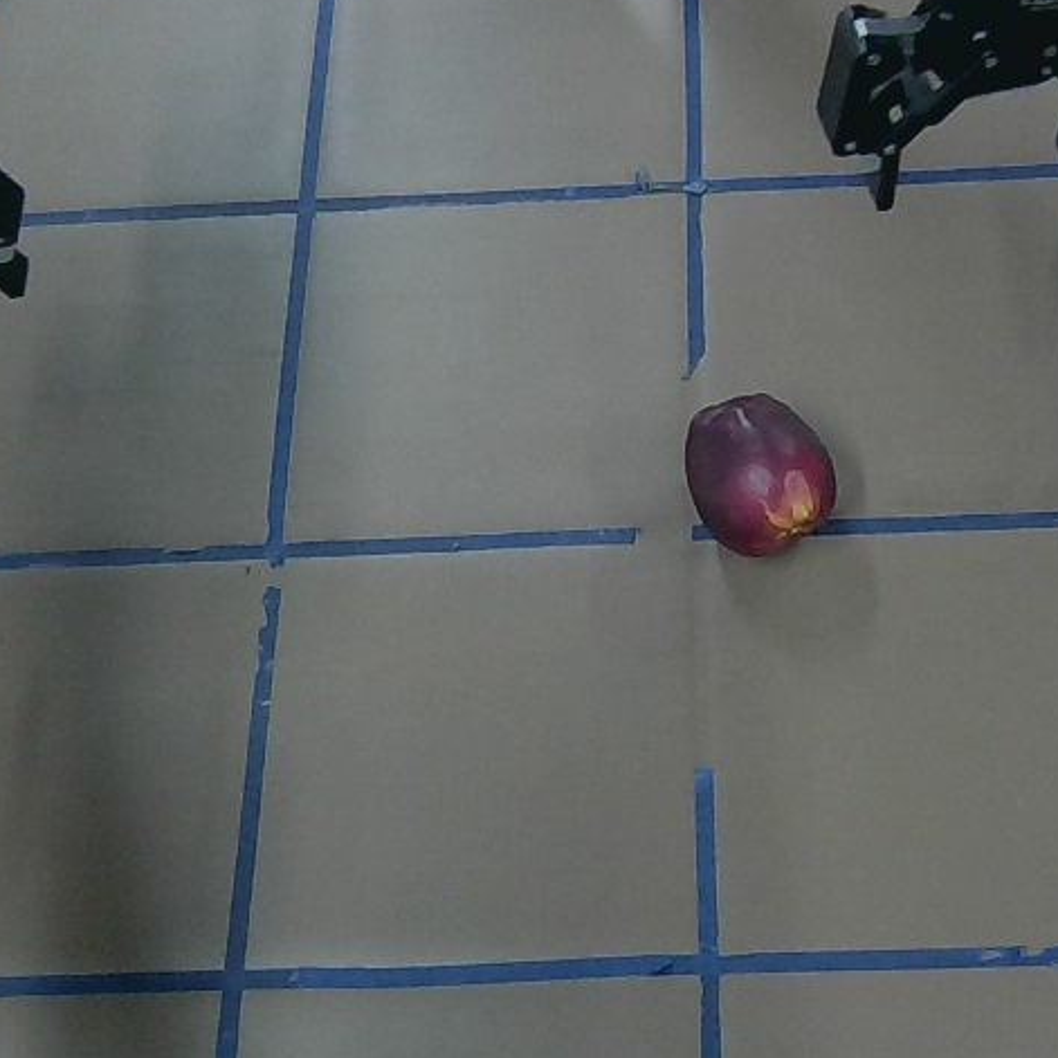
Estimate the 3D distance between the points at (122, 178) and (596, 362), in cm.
34.0
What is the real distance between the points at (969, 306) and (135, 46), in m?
0.583
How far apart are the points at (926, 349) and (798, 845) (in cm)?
31.0
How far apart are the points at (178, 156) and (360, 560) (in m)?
0.323
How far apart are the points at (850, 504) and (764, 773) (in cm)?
16.4
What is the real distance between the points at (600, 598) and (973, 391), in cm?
24.9
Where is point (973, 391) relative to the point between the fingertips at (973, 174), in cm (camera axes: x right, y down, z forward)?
3.7, 8.1, 18.6
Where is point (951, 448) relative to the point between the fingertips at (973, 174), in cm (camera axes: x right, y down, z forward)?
2.1, 11.5, 17.3
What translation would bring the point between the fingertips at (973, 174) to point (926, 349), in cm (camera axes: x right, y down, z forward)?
1.2, 5.4, 20.3
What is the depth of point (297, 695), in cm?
85.9
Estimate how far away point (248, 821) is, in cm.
82.9
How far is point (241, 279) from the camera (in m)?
0.978
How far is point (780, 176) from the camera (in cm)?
98.4
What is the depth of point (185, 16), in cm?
106.2
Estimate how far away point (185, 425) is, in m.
0.937
